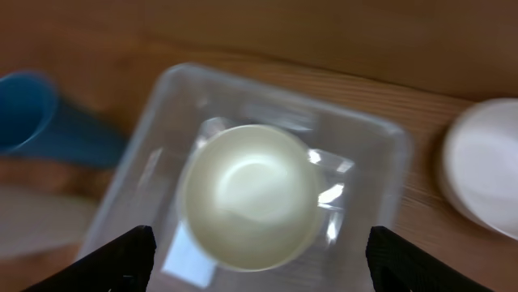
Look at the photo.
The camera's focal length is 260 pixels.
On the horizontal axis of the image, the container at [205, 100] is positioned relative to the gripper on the left.
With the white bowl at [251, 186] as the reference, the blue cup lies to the left in the picture.
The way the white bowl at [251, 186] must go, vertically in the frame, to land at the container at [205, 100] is up.
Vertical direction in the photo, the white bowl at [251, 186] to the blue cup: up.
